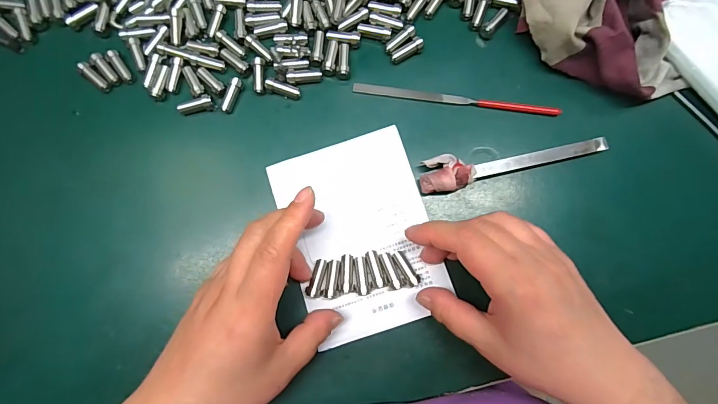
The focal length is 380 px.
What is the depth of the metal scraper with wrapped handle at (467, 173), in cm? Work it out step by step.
Edges: (421, 164), (608, 144)
True size ≈ 13.8 cm
Size in the image = sqrt((608 - 421)^2 + (164 - 144)^2) = 188 px
Distance = focal length * true size / size in the image = 380 * 13.8 / 188 = 27.9 cm
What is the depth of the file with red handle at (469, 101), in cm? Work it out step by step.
Edges: (353, 87), (561, 113)
True size ≈ 16.1 cm
Size in the image = sqrt((561 - 353)^2 + (113 - 87)^2) = 210 px
Distance = focal length * true size / size in the image = 380 * 16.1 / 210 = 29.1 cm
